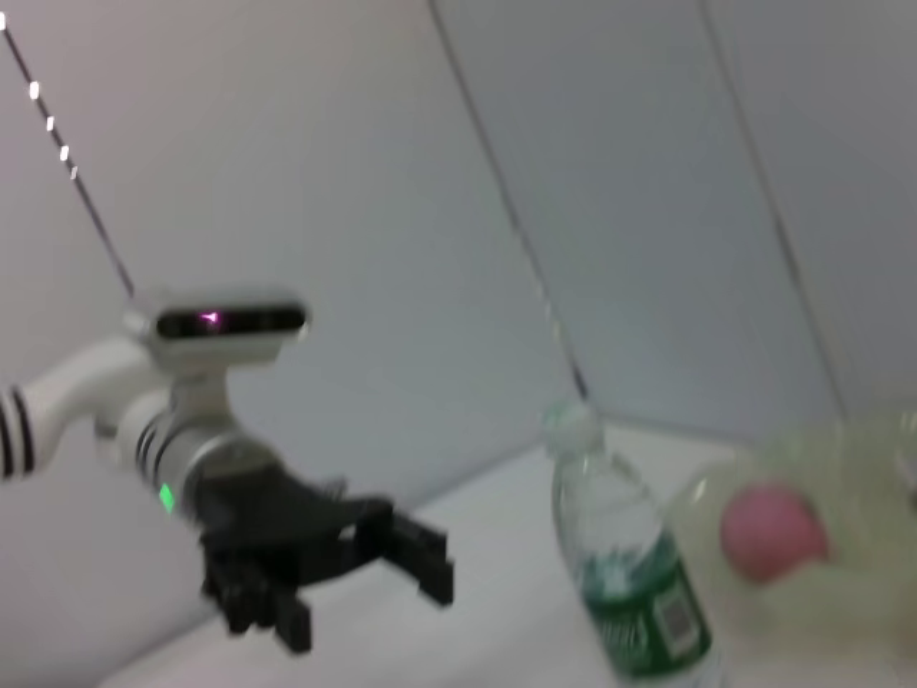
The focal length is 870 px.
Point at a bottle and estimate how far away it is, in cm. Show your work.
Position in the image: (619, 581)
Endpoints: (570, 574), (669, 533)
Apparent size = √((669 - 570)² + (574 - 533)²) = 107 px
True size ≈ 5.6 cm
Depth = focal length · true size / apparent size = 870 · 5.6 / 107 = 45.5 cm
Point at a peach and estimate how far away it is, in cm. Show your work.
Position in the image: (773, 526)
Endpoints: (724, 550), (812, 511)
Apparent size = √((812 - 724)² + (550 - 511)²) = 96 px
True size ≈ 5.7 cm
Depth = focal length · true size / apparent size = 870 · 5.7 / 96 = 51.7 cm
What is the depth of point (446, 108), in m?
0.941
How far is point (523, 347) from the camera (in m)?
0.980
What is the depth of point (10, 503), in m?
0.801
